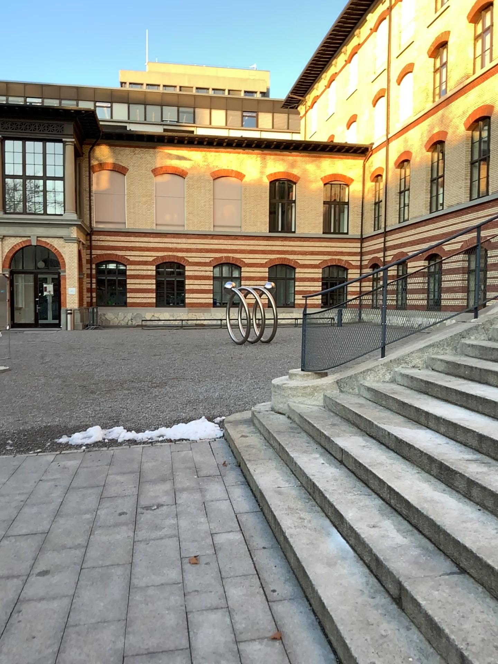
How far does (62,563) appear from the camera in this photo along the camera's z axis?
3357 millimetres

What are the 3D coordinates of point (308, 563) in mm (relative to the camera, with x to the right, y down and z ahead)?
(335, 1316, 3043)

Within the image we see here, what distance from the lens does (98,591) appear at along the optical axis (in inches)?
120

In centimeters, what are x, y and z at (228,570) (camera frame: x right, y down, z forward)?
(-12, 144, 322)

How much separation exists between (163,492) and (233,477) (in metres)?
0.64

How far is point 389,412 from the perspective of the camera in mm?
4789

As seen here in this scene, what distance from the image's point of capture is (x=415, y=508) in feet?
10.3

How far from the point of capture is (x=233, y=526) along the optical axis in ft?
12.5

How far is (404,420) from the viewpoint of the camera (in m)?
4.49

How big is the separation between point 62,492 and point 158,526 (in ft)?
3.12

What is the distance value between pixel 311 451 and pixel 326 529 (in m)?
1.17

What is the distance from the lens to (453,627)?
219 cm

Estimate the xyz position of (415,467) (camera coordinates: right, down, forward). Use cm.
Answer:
(111, 94, 365)

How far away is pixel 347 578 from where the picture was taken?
9.27 ft

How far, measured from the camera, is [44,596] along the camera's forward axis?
9.85 feet

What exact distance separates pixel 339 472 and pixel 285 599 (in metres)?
1.25
